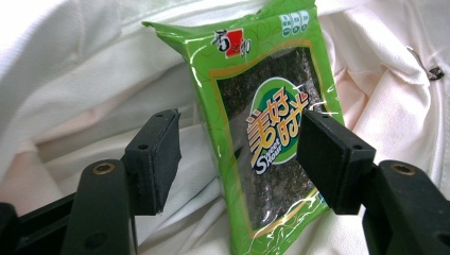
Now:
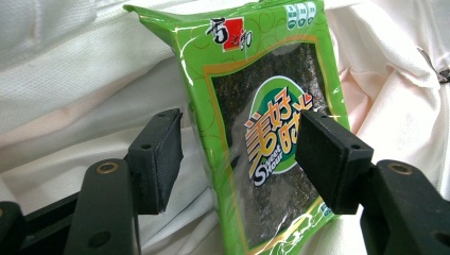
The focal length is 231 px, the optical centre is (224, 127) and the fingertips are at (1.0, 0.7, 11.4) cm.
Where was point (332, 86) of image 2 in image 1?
[326, 85]
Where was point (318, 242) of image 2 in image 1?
[318, 228]
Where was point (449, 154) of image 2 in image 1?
[439, 146]
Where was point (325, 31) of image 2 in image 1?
[319, 35]
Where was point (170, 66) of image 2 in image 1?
[180, 70]
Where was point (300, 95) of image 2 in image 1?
[297, 93]
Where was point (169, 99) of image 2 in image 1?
[179, 99]
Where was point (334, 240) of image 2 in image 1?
[332, 225]
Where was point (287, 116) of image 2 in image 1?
[284, 112]
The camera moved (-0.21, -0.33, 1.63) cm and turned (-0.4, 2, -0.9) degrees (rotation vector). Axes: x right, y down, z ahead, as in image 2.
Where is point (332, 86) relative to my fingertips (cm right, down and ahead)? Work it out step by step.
Match in image 1: (326, 85)
Lens distortion: small
Corrected for the turn = (326, 85) rotated by (0.4, -2, 0.9) degrees = (317, 85)
Disparity in x = 317 - 332 = -15 px
Pixels from centre = 317 - 224 = 93 px
Depth = (focal length * move right - pixels from centre * move ahead) / disparity = (231 * (-0.21) - 93 * 1.63) / (-15) = (-48.51 - 151.59) / (-15) = -200.1 / (-15) = 13.3 cm
Right of the camera = (x - centre x) * depth / focal length = (332 - 224) * 13.3 / 231 = 6.2 cm
Down from the camera = (y - centre y) * depth / focal length = (86 - 127) * 13.3 / 231 = -2.4 cm
Offset = (right, down, depth) - fingertips = (6.2, -2.4, 13.3) - (1.0, 0.7, 11.4) = (5.2, -3.1, 1.9) cm
Is that point where the fingertips would close? no
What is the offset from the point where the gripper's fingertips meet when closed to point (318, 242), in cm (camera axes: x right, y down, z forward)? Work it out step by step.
Match in image 1: (318, 228)
Lens distortion: small
Corrected for the turn = (318, 228) rotated by (0.4, -2, 0.9) degrees = (307, 226)
Disparity in y = 226 - 242 = -16 px
Pixels from centre = 226 - 127 = 99 px
Depth = (focal length * move down - pixels from centre * move ahead) / disparity = (231 * (-0.33) - 99 * 1.63) / (-16) = (-76.23 - 161.37) / (-16) = -237.6 / (-16) = 14.8 cm
Right of the camera = (x - centre x) * depth / focal length = (318 - 224) * 14.8 / 231 = 6.0 cm
Down from the camera = (y - centre y) * depth / focal length = (242 - 127) * 14.8 / 231 = 7.4 cm
Offset = (right, down, depth) - fingertips = (6.0, 7.4, 14.8) - (1.0, 0.7, 11.4) = (5.0, 6.7, 3.4) cm
Is that point where the fingertips would close? no
